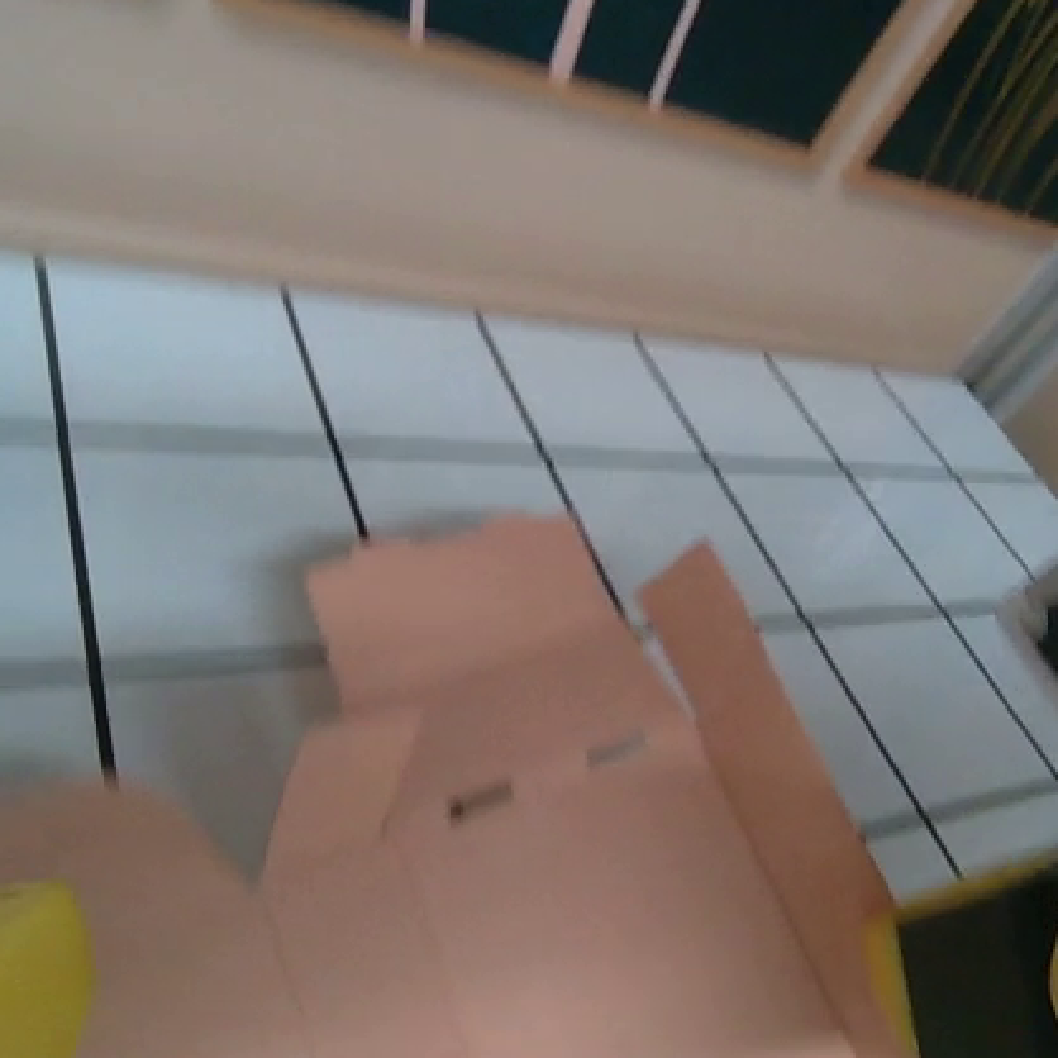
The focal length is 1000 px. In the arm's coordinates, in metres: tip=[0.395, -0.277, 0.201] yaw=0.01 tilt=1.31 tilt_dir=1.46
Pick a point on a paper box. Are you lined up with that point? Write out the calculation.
Paper box: pixel (588, 894)
Where the gripper would land, going straight down: below the image
Gap right in the image ≈ 0.076 m
Gap up in the image ≈ 0.097 m
Image right, in the arm's axes = (cos(yaw), sin(yaw)) = (cos(0.01), sin(0.01)) = (1.000, 0.010)
Image up, in the arm's axes = (-sin(yaw), cos(yaw)) = (-0.010, 1.000)
Move = gap right · image right + gap up · image up = 0.076 · (1.000, 0.010) + 0.097 · (-0.010, 1.000) = (0.075, 0.098) m
New position = tip + move = (0.395, -0.277) + (0.075, 0.098) = (0.470, -0.179) m
Length of the move = √(0.075² + 0.098²) = 0.123 m
Lined up (within 0.02 m)? 0.123 ≥ 0.02, so no
